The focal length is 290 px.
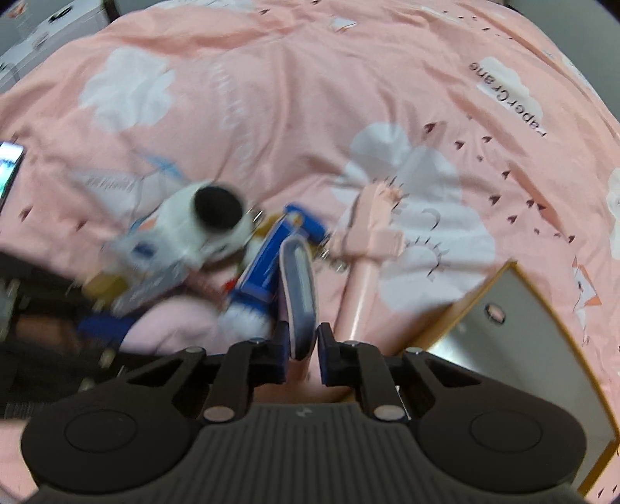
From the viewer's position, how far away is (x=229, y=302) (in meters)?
0.243

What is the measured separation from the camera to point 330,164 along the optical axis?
29.2cm

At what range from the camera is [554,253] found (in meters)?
0.252

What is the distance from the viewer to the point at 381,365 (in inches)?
3.23

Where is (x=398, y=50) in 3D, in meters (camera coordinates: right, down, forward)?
(0.140, -0.315, 0.338)

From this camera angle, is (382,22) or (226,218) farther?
(382,22)

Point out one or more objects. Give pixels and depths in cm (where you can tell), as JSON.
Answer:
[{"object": "phone", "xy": [8, 167]}, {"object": "flat pink case", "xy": [298, 289], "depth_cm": 14.0}]

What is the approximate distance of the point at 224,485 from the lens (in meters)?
0.037

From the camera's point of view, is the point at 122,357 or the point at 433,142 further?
the point at 433,142

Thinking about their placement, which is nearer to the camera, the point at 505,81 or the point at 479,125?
the point at 479,125

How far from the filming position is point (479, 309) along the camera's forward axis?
0.747 ft

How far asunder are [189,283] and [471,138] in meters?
0.340

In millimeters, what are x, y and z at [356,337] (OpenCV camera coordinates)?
(46, 70, 252)

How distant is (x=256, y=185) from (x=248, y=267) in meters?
0.101

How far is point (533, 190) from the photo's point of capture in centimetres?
28.0

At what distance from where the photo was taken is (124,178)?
22.4 centimetres

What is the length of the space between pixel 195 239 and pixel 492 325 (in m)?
0.272

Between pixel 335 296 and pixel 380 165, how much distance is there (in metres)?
0.149
